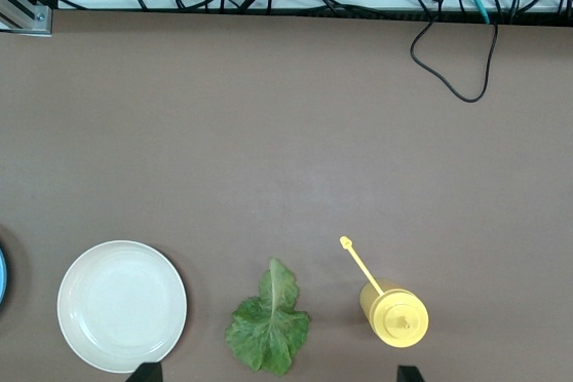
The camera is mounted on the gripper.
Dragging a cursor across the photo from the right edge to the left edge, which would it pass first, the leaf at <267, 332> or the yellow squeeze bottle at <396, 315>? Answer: the yellow squeeze bottle
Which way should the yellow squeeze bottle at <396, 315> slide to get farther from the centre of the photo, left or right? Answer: right
